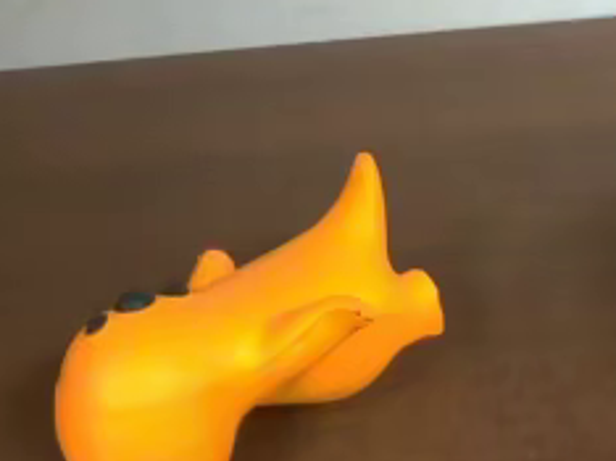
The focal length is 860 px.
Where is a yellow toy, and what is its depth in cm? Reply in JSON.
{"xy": [285, 330], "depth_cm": 28.2}
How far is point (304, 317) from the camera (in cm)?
28.4
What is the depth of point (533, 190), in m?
0.430
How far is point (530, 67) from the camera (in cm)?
54.5
